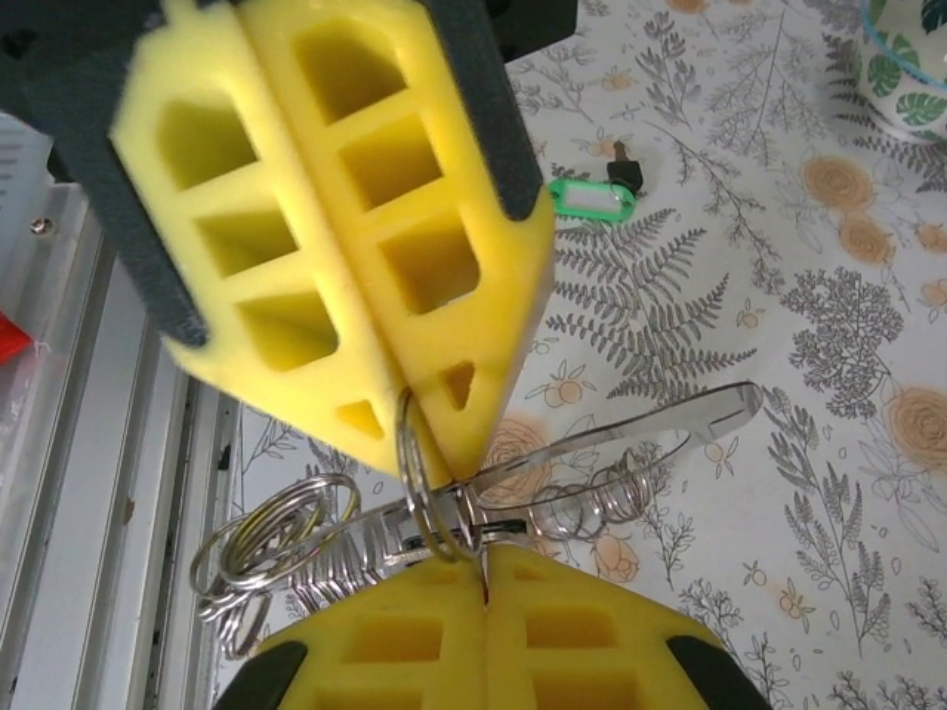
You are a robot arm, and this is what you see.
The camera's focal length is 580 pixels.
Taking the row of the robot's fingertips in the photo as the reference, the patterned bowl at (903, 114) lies above it.
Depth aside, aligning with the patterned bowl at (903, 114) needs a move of 234 mm to the right and 59 mm up.
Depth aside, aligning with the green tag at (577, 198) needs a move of 54 mm to the right and 17 mm up.
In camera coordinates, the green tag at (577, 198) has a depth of 305 mm.
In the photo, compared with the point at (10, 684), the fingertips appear higher.
